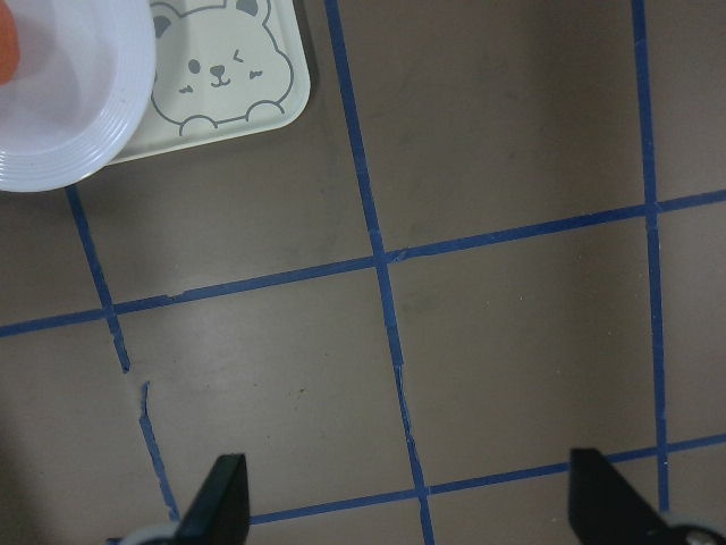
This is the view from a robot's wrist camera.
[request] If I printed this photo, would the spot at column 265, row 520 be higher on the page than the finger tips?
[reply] No.
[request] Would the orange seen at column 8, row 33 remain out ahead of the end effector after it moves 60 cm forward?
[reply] No
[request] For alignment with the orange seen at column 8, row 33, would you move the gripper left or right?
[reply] That's left.
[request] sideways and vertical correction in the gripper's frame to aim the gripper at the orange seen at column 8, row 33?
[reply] Go 28.5 cm to the left and 21.2 cm up.
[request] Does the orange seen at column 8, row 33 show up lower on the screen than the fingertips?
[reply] No.
